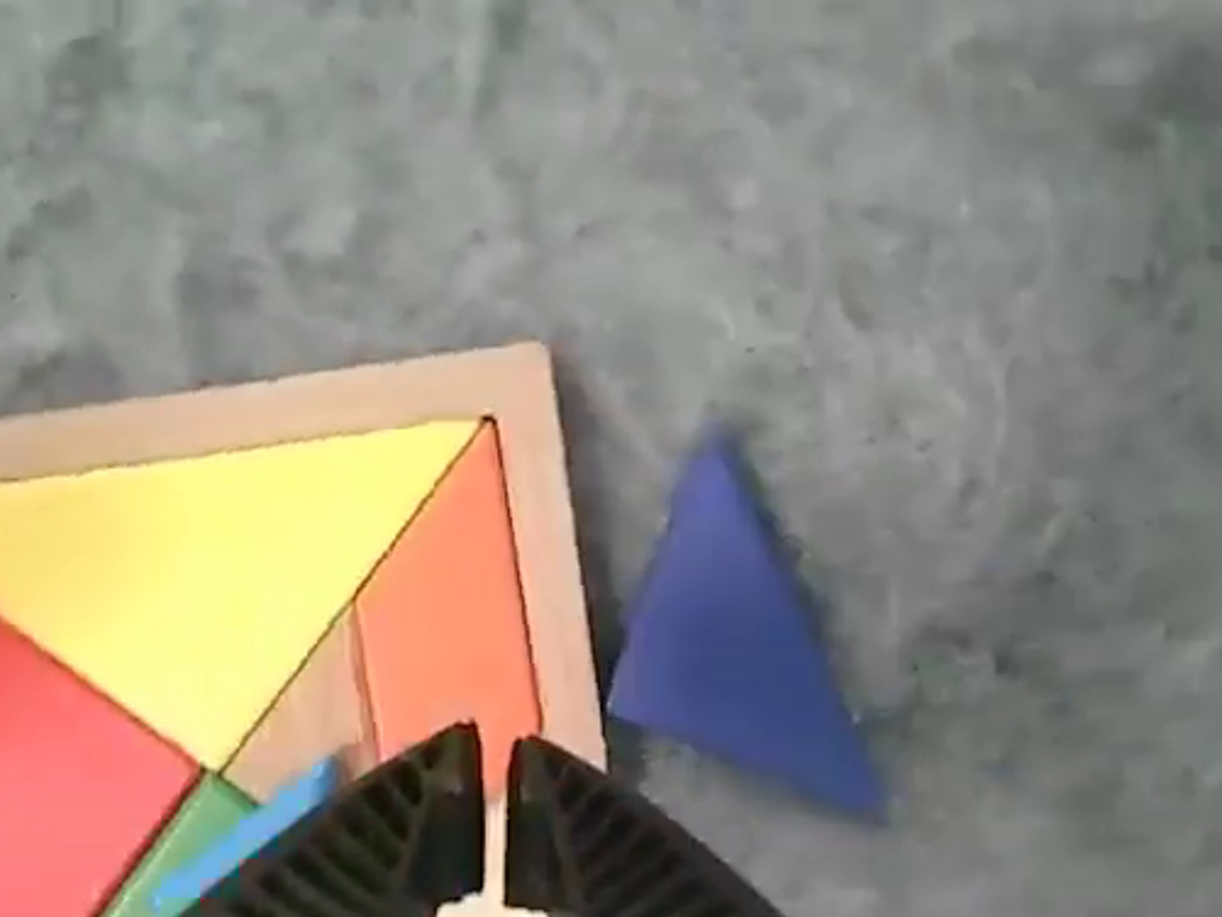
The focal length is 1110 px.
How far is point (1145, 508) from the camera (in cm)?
17.6
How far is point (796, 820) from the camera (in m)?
0.182
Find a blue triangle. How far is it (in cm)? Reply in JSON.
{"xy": [732, 649], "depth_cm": 17.2}
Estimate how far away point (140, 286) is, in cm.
17.7
